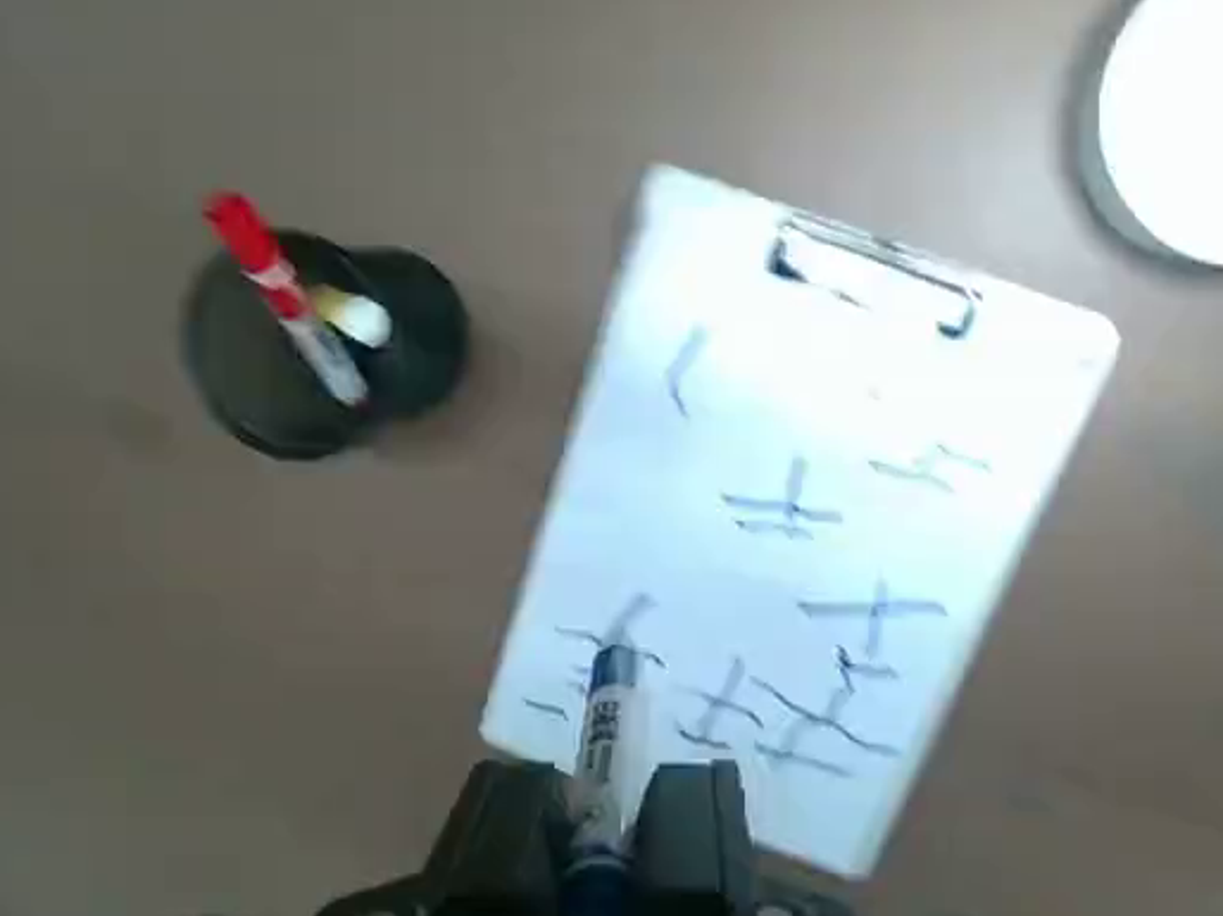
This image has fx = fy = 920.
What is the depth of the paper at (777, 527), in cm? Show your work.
Physical span ≈ 22.4 cm
Edges: (565, 454), (996, 604)
Apparent span = √((996 - 565)² + (604 - 454)²) = 456 px
Depth = focal length · physical span / apparent span = 920 · 22.4 / 456 = 45.2 cm
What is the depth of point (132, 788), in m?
0.543
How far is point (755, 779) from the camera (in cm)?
49.0
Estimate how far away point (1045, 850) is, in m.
0.480
